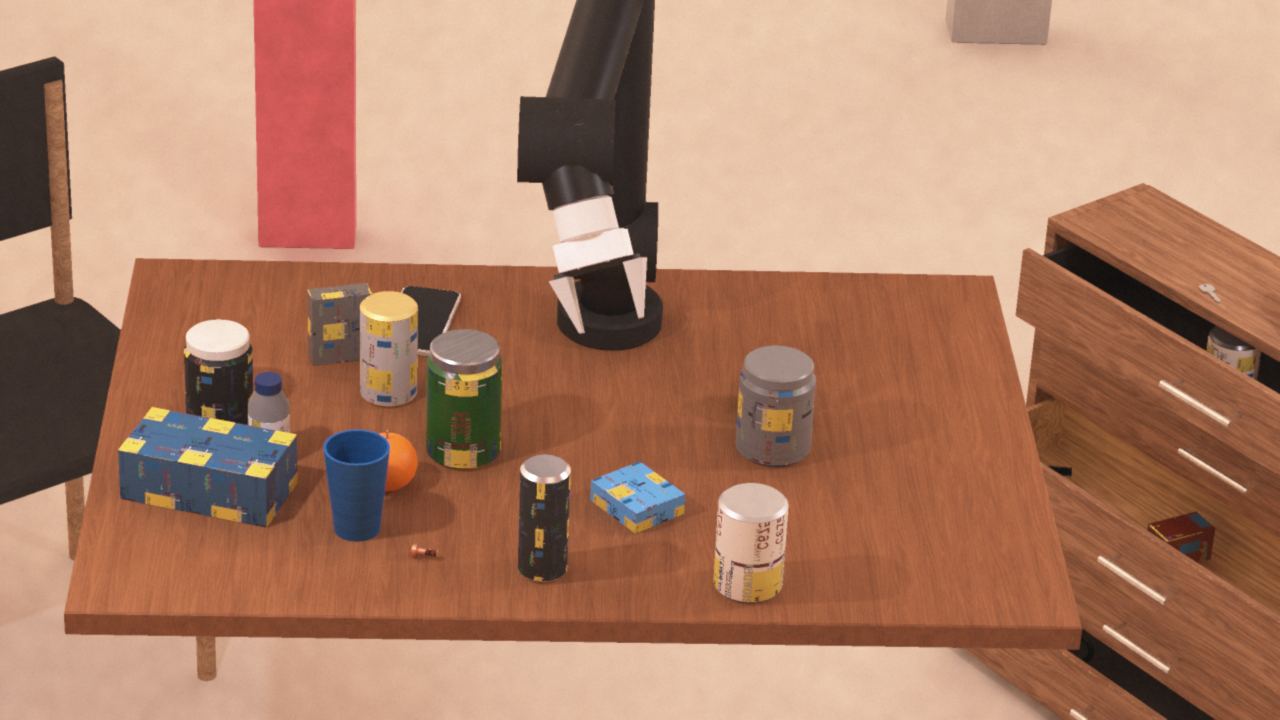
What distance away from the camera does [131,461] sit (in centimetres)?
362.1

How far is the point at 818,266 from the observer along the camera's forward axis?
6.06 meters

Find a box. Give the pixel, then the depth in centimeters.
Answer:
(335,323), 389.0 centimeters

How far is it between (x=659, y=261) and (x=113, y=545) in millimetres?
2574

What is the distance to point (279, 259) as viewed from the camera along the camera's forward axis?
19.671 feet

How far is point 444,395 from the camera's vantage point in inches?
144.89

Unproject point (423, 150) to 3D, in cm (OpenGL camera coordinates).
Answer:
(-41.7, 40.3, -638.5)

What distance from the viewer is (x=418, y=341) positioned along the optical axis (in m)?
3.95

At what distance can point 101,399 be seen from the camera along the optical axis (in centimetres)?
469.3

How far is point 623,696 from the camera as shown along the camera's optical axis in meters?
4.91

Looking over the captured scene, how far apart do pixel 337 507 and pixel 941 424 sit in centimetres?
73.6

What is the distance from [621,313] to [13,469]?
102.2 centimetres

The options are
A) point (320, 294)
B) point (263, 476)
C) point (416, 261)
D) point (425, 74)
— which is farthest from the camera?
point (425, 74)

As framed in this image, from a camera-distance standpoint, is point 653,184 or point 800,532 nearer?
point 800,532

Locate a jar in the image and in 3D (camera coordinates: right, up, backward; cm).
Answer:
[218,371], at (-47.4, -1.3, -372.7)

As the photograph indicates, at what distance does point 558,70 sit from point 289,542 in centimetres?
60.4

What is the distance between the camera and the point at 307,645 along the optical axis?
4.99 metres

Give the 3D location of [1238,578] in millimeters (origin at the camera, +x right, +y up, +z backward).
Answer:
(855, -312, -4741)

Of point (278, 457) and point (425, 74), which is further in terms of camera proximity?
point (425, 74)
